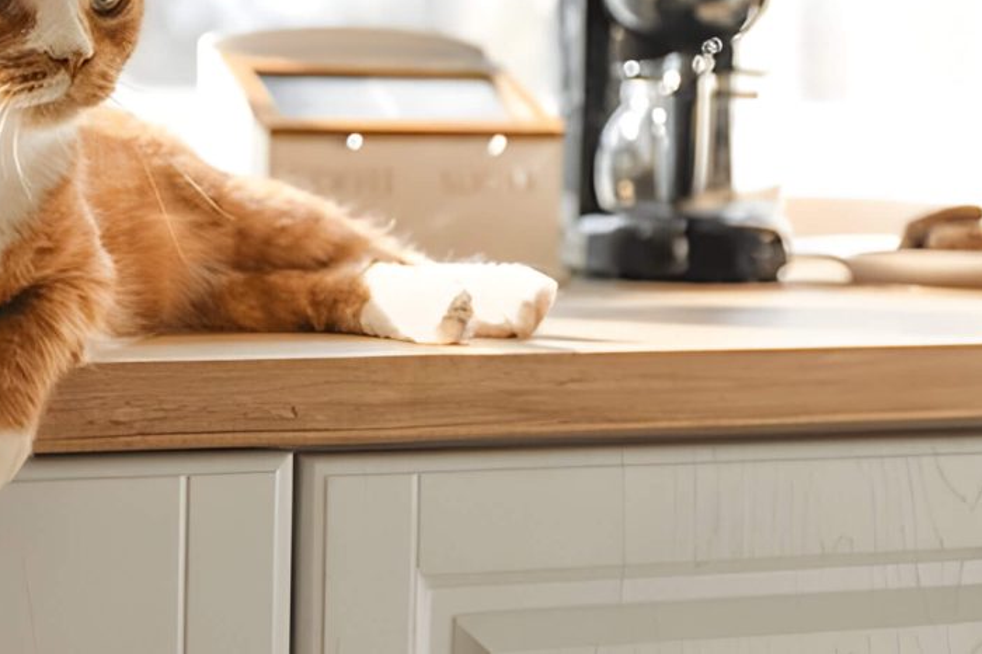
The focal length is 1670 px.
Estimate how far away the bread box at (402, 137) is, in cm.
146.9
